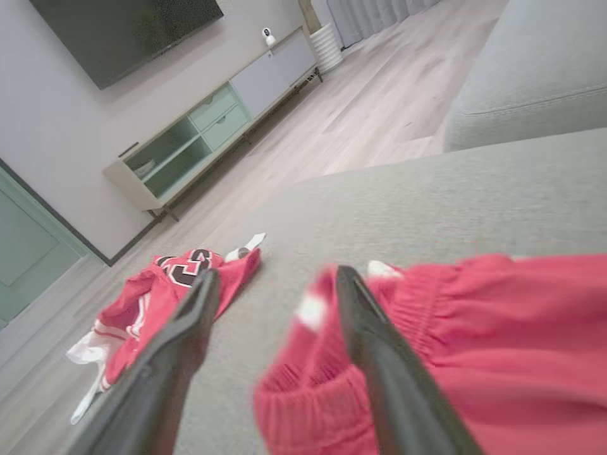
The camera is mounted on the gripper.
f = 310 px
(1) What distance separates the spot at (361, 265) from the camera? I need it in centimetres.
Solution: It's 24.8 centimetres away.
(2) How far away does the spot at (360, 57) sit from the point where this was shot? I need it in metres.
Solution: The spot at (360, 57) sits about 2.957 metres away.
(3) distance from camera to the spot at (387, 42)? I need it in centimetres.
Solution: Depth: 284.7 centimetres.
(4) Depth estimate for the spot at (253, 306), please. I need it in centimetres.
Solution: About 28.1 centimetres from the camera.
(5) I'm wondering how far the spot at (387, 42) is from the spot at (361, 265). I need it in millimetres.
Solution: ~3127 millimetres
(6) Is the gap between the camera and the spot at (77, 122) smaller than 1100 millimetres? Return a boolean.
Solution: False
